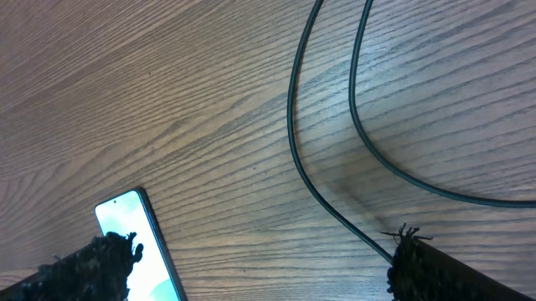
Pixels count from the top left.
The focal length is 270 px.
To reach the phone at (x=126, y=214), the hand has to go left.
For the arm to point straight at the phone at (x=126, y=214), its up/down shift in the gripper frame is 11 centimetres down.
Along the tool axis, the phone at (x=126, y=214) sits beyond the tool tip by 16 centimetres.
